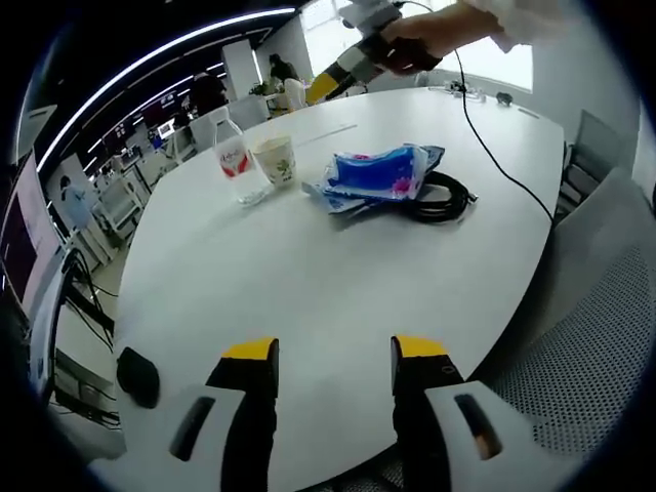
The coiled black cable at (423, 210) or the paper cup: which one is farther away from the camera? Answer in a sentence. When the coiled black cable at (423, 210) and the paper cup are compared by camera distance, the farther is the paper cup.
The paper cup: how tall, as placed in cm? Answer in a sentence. The paper cup rises 8.1 cm from the work surface.
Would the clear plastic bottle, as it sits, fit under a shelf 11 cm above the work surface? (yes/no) No
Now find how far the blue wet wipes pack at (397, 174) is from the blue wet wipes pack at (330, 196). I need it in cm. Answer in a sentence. Measured in 3D, the distance from the blue wet wipes pack at (330, 196) to the blue wet wipes pack at (397, 174) is 9.5 cm.
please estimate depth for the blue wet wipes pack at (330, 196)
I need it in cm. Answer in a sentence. From the lens, the blue wet wipes pack at (330, 196) is about 29.0 cm away.
